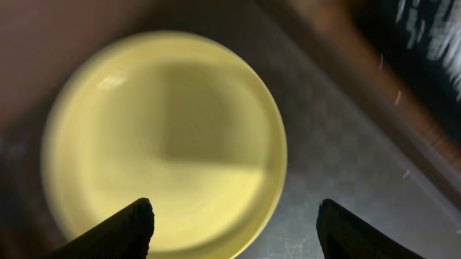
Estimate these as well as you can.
the yellow plate at 162,144 ahead of fingertips along the approach axis ... 4 inches
